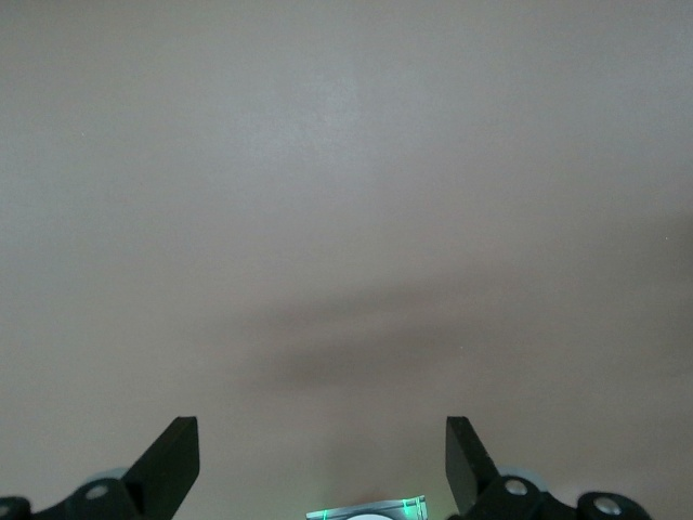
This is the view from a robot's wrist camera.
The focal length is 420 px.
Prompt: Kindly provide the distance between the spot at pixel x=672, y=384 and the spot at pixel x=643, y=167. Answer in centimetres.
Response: approximately 34.4 cm

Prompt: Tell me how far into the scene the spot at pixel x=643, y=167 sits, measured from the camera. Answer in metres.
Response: approximately 0.597 m

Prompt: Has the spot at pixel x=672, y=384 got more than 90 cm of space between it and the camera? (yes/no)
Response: no

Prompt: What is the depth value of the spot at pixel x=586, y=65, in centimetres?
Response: approximately 57.2 cm

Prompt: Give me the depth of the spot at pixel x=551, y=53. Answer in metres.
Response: approximately 0.568 m

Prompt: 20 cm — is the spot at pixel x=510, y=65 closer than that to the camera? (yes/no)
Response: no

